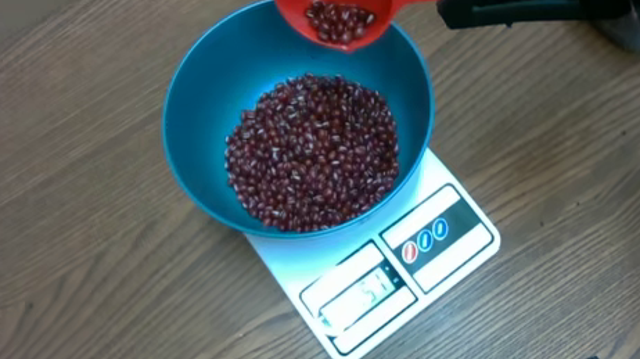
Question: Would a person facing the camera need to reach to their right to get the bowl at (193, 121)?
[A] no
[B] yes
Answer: [B]

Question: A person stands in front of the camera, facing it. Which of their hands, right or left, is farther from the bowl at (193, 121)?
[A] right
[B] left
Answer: [B]

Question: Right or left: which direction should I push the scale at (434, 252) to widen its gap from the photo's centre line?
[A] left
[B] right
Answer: [B]

